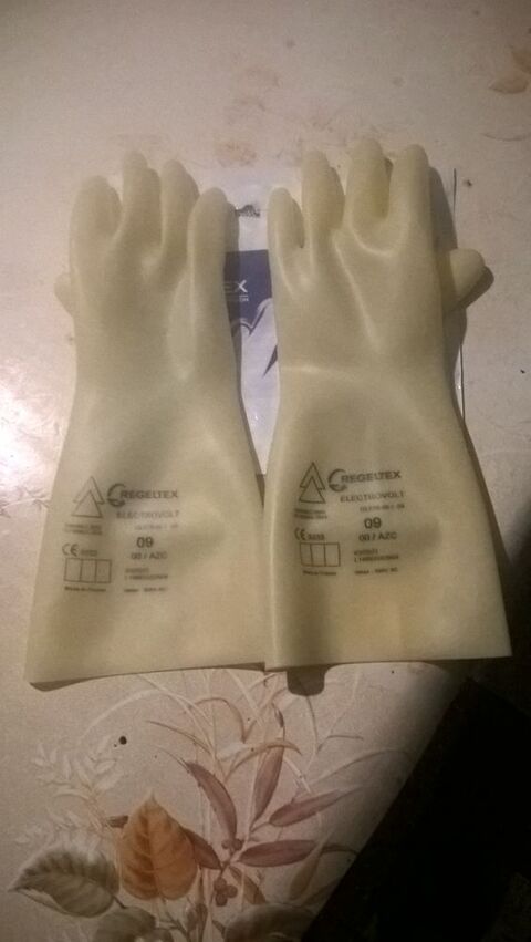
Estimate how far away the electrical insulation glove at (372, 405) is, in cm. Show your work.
Edges: (365, 144), (386, 663)
Real size ~ 34.4 cm
Size in the image = sqrt((386 - 365)**2 + (663 - 144)**2) = 519 px
Focal length ~ 750 px
Distance = focal length * real size / size in the image = 750 * 34.4 / 519 = 49.7 cm
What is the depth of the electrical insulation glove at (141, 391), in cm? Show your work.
Edges: (144, 163), (144, 672)
Real size ~ 33.6 cm
Size in the image = 672 - 163 = 509 px
Distance = focal length * real size / size in the image = 750 * 33.6 / 509 = 49.5 cm
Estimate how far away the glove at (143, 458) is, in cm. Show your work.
Edges: (143, 162), (143, 671)
Real size ~ 33.6 cm
Size in the image = 671 - 162 = 509 px
Distance = focal length * real size / size in the image = 750 * 33.6 / 509 = 49.5 cm
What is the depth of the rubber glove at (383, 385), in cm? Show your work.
Edges: (367, 144), (390, 662)
Real size ~ 34.4 cm
Size in the image = sqrt((390 - 367)**2 + (662 - 144)**2) = 519 px
Distance = focal length * real size / size in the image = 750 * 34.4 / 519 = 49.7 cm
